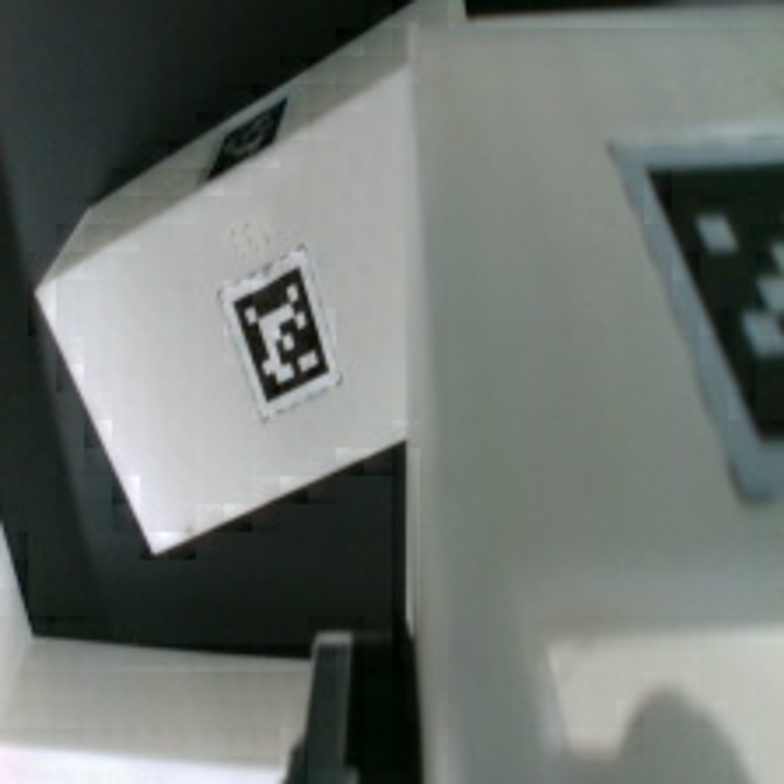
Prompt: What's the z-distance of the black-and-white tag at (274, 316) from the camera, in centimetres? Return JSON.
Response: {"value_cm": 15}

